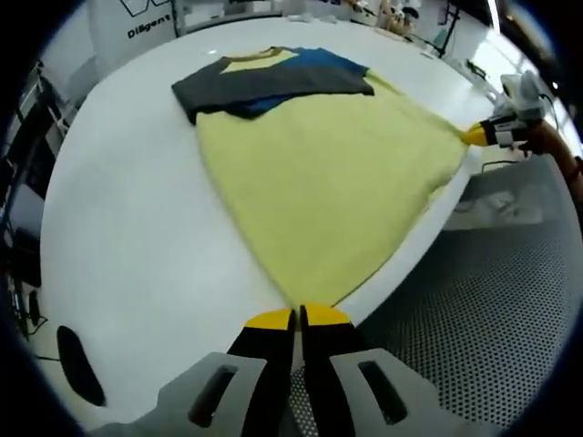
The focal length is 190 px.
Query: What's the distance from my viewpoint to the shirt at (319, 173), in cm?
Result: 17.0 cm
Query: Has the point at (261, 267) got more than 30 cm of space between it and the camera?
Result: no
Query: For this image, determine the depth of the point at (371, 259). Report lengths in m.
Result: 0.140 m
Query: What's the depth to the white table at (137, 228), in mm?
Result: 133 mm
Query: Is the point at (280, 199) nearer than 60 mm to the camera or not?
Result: no
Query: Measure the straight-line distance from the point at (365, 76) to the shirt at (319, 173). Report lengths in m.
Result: 0.269 m
